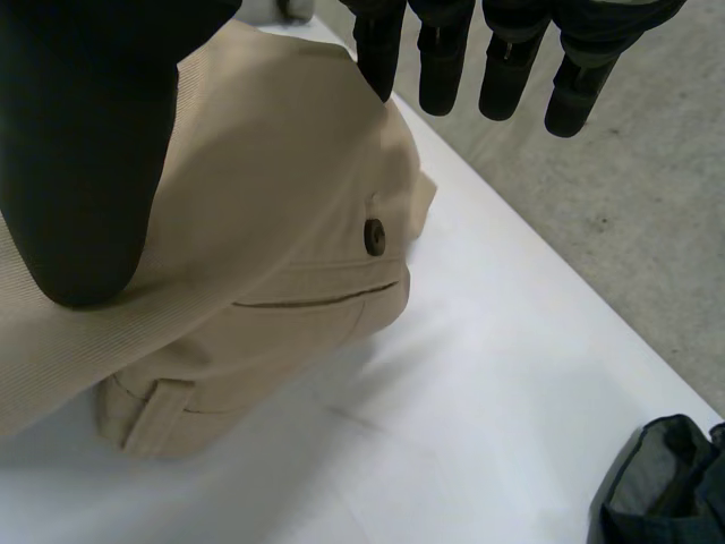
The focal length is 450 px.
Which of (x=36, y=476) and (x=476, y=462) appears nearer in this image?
(x=36, y=476)

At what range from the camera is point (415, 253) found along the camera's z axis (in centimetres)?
43.2

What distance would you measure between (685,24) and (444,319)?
18.79 inches

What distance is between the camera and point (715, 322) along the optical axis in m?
0.559

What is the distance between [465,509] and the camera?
25.9cm

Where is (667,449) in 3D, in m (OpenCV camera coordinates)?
(0.255, 0.149, 0.364)

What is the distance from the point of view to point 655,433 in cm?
38.1

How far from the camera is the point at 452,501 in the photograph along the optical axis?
10.17 inches

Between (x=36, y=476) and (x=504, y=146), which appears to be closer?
(x=36, y=476)

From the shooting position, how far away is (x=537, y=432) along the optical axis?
0.340 m

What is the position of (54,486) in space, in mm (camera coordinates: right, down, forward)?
(-115, 83, 168)

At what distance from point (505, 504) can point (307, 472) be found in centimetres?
13.7

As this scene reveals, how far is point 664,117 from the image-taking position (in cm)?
55.1

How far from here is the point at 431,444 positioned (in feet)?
0.914

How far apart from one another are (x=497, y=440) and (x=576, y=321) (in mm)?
268

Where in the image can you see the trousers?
[259, 226]

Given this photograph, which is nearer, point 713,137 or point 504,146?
point 713,137

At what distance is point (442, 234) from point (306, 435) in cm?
30.8
